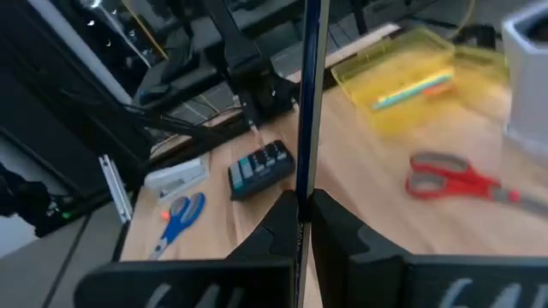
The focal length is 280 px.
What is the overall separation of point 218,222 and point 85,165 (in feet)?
1.48

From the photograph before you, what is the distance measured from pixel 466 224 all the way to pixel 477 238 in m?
0.02

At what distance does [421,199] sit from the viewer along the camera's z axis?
1.104ft

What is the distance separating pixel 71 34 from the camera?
2.74m

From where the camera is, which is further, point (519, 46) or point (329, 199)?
point (519, 46)

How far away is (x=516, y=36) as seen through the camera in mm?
273

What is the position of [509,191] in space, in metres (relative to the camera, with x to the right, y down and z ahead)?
(0.251, 0.041, 0.300)

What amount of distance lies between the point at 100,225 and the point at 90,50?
3.07m

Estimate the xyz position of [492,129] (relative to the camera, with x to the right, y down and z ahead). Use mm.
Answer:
(286, -33, 370)

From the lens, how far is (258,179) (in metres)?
0.45

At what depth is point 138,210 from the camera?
57.9 centimetres

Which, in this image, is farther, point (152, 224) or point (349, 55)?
point (349, 55)

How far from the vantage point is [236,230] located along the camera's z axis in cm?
42.5

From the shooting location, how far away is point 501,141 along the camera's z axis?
1.152 ft

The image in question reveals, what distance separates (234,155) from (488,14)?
2.75m

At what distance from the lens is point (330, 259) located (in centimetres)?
7.0

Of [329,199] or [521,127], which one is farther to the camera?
[521,127]

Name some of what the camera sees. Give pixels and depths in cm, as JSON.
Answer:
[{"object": "yellow box", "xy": [402, 78], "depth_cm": 54.1}]
